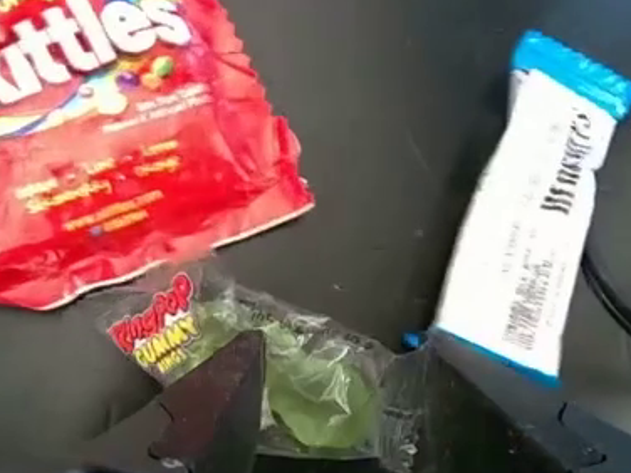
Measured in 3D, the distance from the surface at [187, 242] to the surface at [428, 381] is 2.3 inches.
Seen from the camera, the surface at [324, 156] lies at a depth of 5.3 inches.
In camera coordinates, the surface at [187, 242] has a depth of 4.6 inches.
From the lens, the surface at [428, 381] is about 3.7 inches away.
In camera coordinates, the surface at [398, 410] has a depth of 4.3 inches.
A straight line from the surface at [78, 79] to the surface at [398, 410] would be 3.7 inches long.
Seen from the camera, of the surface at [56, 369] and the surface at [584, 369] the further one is the surface at [584, 369].
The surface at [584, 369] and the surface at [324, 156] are 3.3 inches apart.
